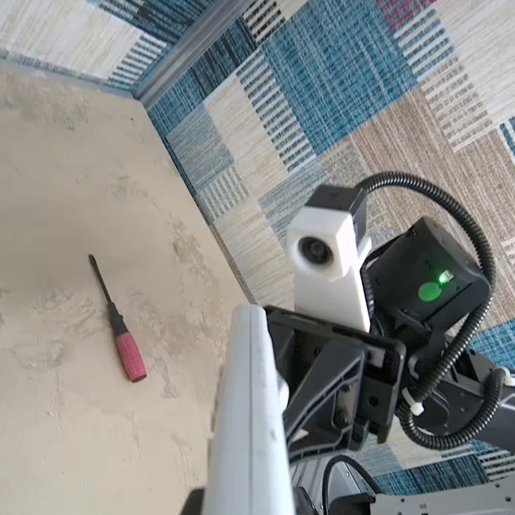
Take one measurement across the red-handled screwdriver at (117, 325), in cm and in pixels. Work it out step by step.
Physical span ≈ 16.5 cm
Edge pixels: (89, 254), (139, 380)
Span in the image = √((139 - 89)² + (380 - 254)²) = 136 px
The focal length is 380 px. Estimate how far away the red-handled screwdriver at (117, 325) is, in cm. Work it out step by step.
Depth = focal length × physical span / span in the image = 380 × 16.5 / 136 = 46.1 cm
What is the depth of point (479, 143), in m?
0.60
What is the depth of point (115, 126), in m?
0.66
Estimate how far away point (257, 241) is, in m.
0.80
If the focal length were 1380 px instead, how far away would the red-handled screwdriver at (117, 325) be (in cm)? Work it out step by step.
Depth = focal length × physical span / span in the image = 1380 × 16.5 / 136 = 167.4 cm
